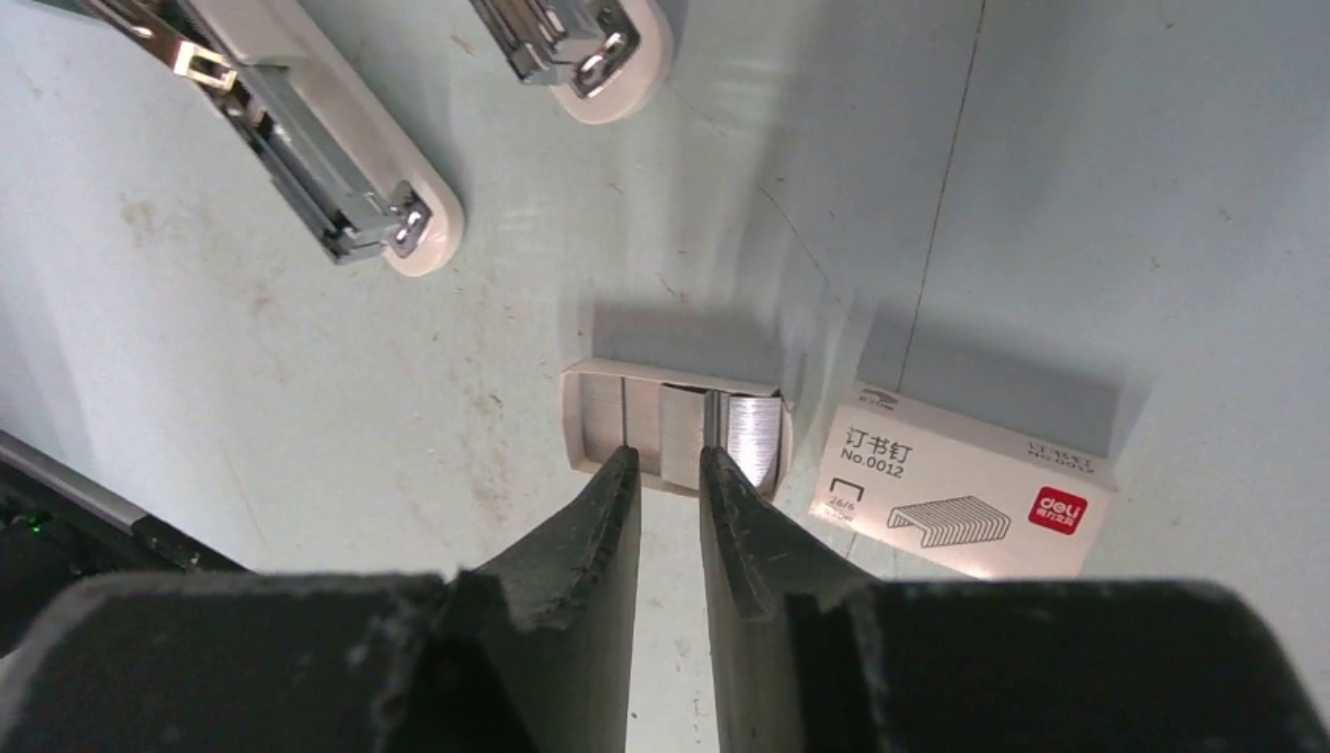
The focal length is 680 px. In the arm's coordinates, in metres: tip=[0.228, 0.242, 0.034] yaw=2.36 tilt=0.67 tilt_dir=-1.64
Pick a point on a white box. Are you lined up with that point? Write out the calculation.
White box: pixel (981, 498)
Going straight down, the gripper lands at: (700, 426)
Error right in the image ~ 0.063 m
Error up in the image ~ -0.001 m
Image right, in the arm's axes = (cos(yaw), sin(yaw)) = (cos(2.36), sin(2.36)) = (-0.710, 0.704)
Image up, in the arm's axes = (-sin(yaw), cos(yaw)) = (-0.704, -0.710)
Move = error right * image right + error up * image up = 0.063 * (-0.710, 0.704) + (-0.001) * (-0.704, -0.710) = (-0.044, 0.045) m
Target = tip + move = (0.228, 0.242) + (-0.044, 0.045) = (0.184, 0.287) m
Distance to move = sqrt((-0.044)**2 + 0.045**2) = 0.063 m
Lined up (within 0.02 m)? 0.063 >= 0.02, so no
